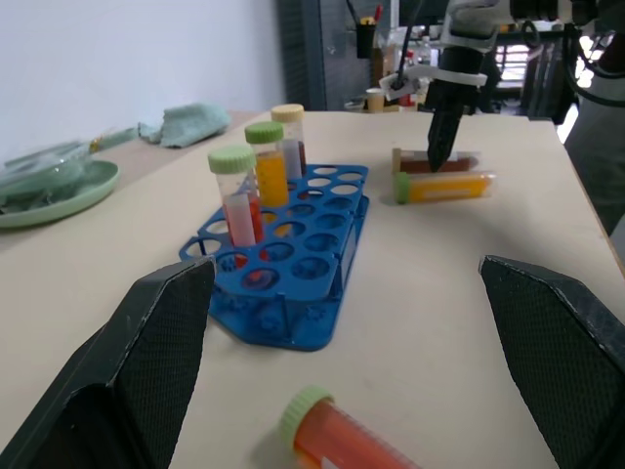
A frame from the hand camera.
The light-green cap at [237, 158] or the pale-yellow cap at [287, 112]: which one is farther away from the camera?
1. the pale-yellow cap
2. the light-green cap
1
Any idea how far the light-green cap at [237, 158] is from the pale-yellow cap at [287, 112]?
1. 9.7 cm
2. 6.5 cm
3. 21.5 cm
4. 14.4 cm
4
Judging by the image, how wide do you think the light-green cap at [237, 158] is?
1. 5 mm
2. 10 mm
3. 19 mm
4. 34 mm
4
